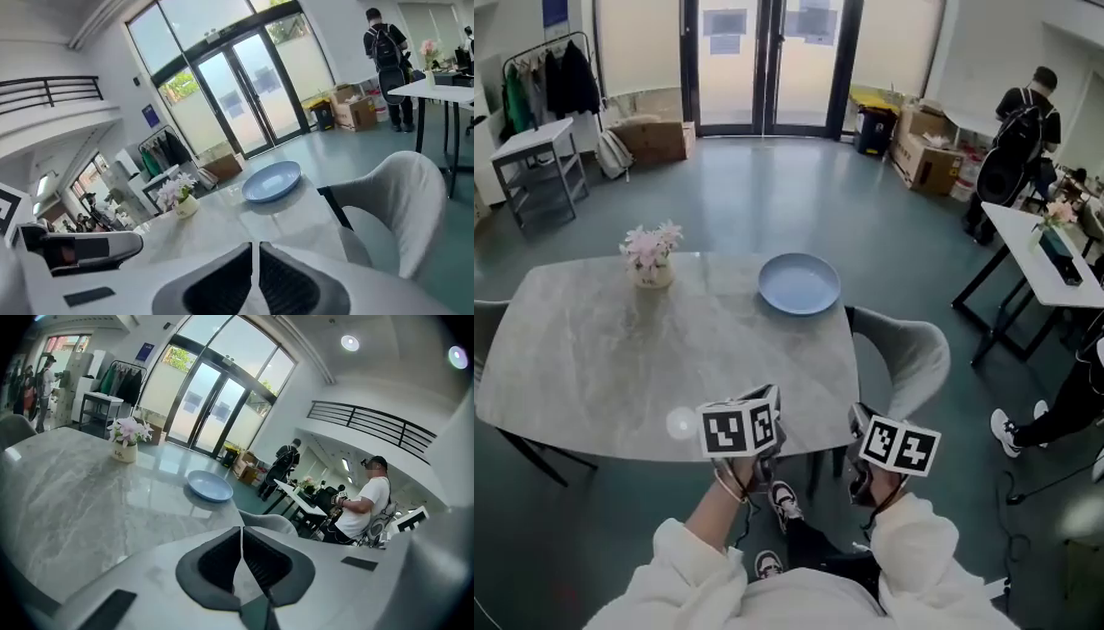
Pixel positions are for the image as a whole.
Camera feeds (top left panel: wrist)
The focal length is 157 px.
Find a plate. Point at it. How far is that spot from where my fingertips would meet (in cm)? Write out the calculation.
Where the fingertips would meet: pixel (248, 240), depth ≈ 10.7 cm
Plate: pixel (273, 180), depth ≈ 62.4 cm
Forward = object depth - fingertip depth = 62.4 - 10.7 = 51.7 cm
Right of the fingertips ≈ 6.9 cm
Down from the fingertips ≈ 0.0 cm
Total distance = √(forward² + right² + down²) = √(51.7² + 6.9² + 0.0²) = 52.2 cm
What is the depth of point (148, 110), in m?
2.704
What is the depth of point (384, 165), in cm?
38.6
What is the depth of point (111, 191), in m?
2.944
